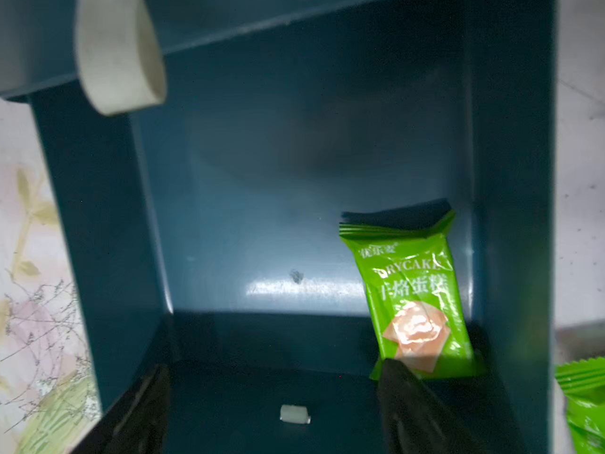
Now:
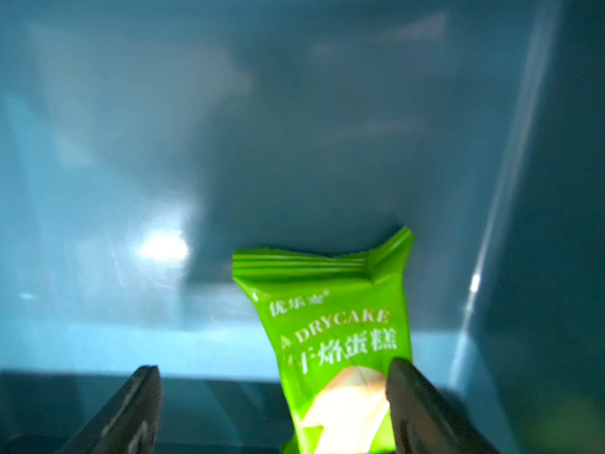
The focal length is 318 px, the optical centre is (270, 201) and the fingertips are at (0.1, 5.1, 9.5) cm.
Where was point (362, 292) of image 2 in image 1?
[420, 245]
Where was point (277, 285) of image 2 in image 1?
[365, 240]
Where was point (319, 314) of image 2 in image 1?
[393, 260]
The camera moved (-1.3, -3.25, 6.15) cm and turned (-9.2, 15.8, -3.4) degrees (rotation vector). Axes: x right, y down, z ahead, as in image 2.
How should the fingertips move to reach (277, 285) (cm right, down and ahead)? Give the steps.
Same point in image 1: (365, 240)
Lens distortion: small
With the camera's turn undone = (365, 240) rotated by (9.2, -15.8, 3.4) degrees = (273, 191)
Parallax in y = 191 - 285 = -94 px
Pixels from centre = 191 - 201 = -10 px
Depth = (focal length * move down - pixels from centre * move ahead) / parallax = (318 * (-3.25) - (-10) * 6.15) / (-94) = (-1033.5 - (-61.5)) / (-94) = -972 / (-94) = 10.3 cm
Right of the camera = (x - centre x) * depth / focal length = (277 - 270) * 10.3 / 318 = 0.2 cm
Down from the camera = (y - centre y) * depth / focal length = (285 - 201) * 10.3 / 318 = 2.7 cm
Offset = (right, down, depth) - fingertips = (0.2, 2.7, 10.3) - (0.1, 5.1, 9.5) = (0.1, -2.4, 0.8) cm
Between the fingers? no
